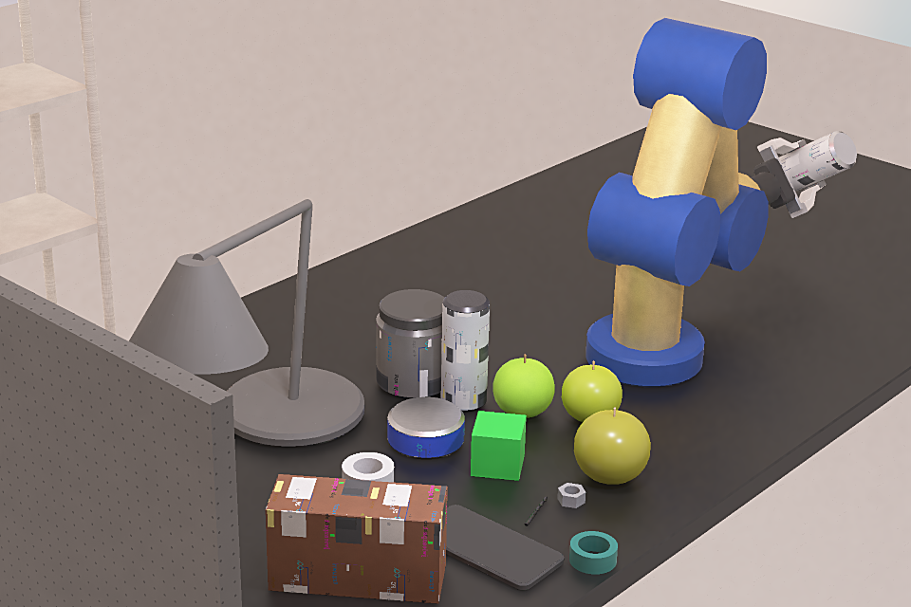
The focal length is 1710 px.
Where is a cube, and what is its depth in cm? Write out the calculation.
Position in the image: (498, 446)
Endpoints: (495, 478), (501, 413)
Apparent span = √((501 - 495)² + (478 - 413)²) = 65 px
True span ≈ 7.1 cm
Distance = focal length · true span / apparent span = 1710 · 7.1 / 65 = 186.8 cm
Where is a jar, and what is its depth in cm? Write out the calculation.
Position in the image: (409, 343)
Endpoints: (407, 398), (410, 289)
Apparent span = √((410 - 407)² + (398 - 289)²) = 109 px
True span ≈ 12.8 cm
Distance = focal length · true span / apparent span = 1710 · 12.8 / 109 = 200.8 cm
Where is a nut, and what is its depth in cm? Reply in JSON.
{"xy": [571, 495], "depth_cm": 178.8}
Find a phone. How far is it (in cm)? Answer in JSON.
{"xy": [498, 549], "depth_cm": 170.7}
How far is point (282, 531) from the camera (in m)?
1.619
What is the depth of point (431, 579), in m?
1.626
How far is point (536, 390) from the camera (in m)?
1.921
